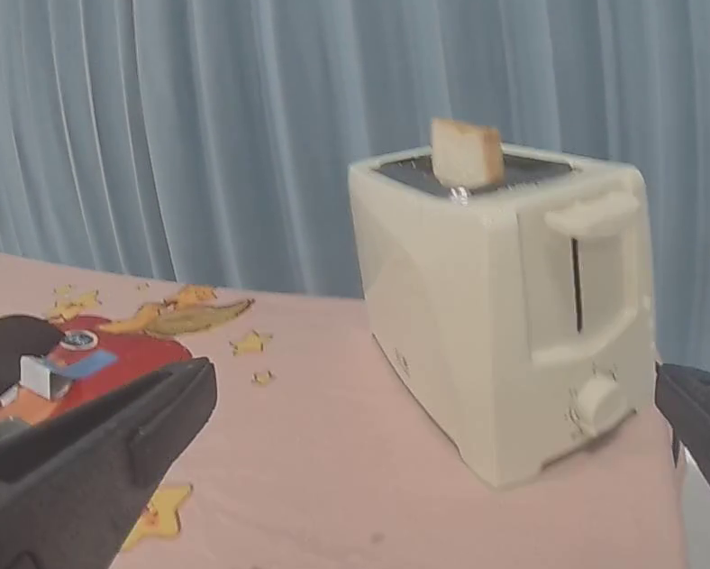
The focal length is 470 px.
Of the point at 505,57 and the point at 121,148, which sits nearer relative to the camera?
the point at 505,57

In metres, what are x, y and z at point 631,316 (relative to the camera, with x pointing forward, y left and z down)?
(0.239, -0.151, 0.025)

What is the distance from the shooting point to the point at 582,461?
0.256 m

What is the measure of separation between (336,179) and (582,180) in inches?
33.43

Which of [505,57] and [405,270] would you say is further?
[505,57]

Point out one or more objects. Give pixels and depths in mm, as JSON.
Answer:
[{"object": "toaster", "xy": [511, 306], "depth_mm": 215}]

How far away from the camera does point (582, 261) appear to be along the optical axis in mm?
222

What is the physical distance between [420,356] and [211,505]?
15.6 centimetres

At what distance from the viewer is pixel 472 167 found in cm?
25.6

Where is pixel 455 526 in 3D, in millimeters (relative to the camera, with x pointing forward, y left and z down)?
(242, -48, 129)

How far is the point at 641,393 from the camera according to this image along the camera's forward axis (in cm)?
26.4

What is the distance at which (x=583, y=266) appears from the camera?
223mm

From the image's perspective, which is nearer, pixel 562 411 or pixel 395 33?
pixel 562 411

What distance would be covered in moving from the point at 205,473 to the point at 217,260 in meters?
1.044

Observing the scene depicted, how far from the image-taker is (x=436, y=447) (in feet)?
0.978

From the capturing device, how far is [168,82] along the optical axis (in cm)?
110.4

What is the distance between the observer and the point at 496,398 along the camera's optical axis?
0.760ft

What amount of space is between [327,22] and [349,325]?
2.329ft
